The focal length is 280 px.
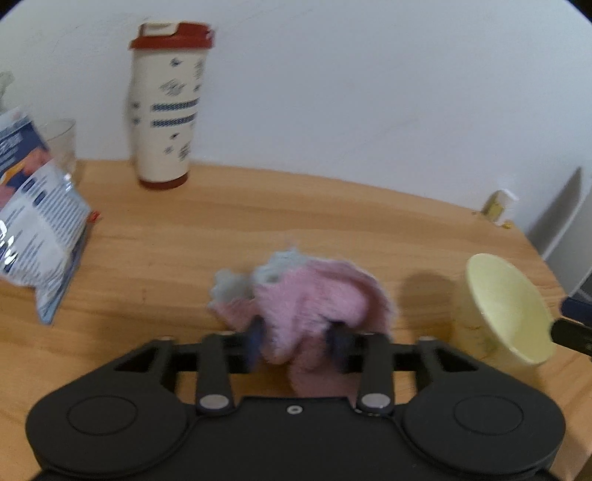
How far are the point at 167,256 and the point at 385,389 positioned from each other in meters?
0.226

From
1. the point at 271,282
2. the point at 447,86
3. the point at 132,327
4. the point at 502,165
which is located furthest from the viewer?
the point at 502,165

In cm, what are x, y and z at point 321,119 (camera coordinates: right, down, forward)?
(3.0, -17.3, 33.7)

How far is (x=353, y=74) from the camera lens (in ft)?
0.967

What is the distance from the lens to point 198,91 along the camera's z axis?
249mm

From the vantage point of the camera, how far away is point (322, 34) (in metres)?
0.255

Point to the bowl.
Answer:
(499, 307)

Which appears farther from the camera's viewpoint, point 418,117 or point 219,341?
point 418,117

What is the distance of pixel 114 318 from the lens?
17.5 centimetres

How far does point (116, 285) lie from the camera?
0.197 meters

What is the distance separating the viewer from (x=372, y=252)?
299mm

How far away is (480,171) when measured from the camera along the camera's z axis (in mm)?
407

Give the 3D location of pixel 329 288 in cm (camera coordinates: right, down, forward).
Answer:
(1.4, 1.8, 12.6)

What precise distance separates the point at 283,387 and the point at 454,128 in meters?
0.424

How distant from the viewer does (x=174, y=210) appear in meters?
0.284

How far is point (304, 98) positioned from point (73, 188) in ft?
0.951

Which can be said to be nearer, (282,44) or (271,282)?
(271,282)

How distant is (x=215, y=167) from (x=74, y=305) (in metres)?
0.268
